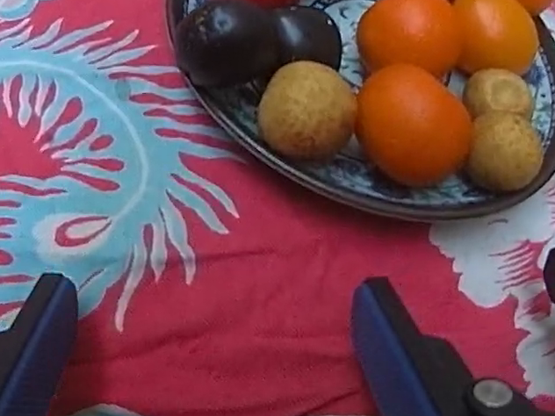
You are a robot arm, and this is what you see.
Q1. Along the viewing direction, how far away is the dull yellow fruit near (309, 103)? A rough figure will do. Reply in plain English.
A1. It's roughly 0.13 m from the lens.

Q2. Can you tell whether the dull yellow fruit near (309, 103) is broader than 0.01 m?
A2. Yep.

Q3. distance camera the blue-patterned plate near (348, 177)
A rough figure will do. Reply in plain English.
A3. Depth: 0.14 m.

